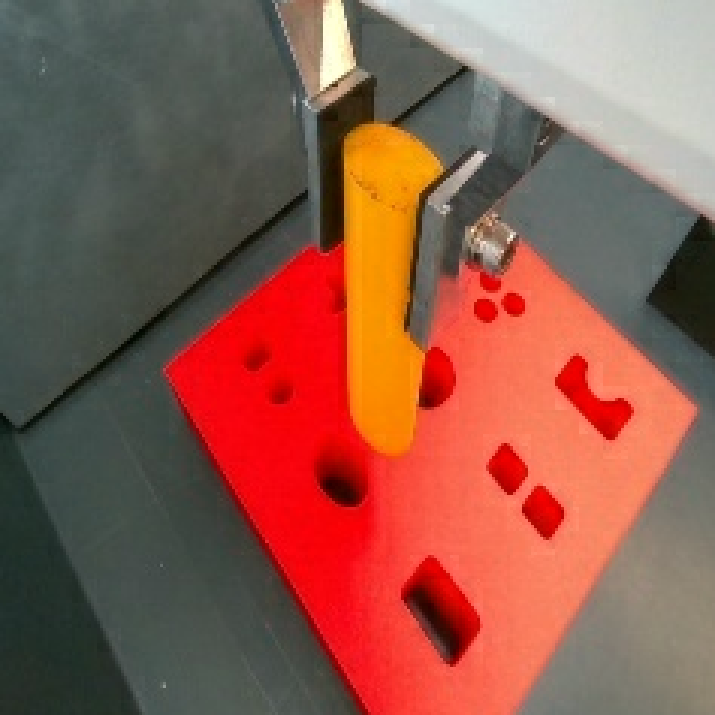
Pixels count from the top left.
Depth of point (378,158) from the viewer?
a) 13 cm b) 21 cm
a)

is the camera less than 13 cm away from the red block at (595,553)
a) No b) Yes
a)

i need the depth for point (644,438)
a) 27 cm b) 105 cm c) 206 cm d) 54 cm
a)

From where this photo was taken, how far away is point (713,571)?
a) 29 cm b) 83 cm c) 50 cm
a)

Depth reading at point (626,441)?
a) 45 cm b) 27 cm
b)

Is point (502,134) in front of point (541,701), as seen from the camera?
a) No b) Yes
b)

depth from camera for point (656,686)
a) 15 cm b) 27 cm
b)

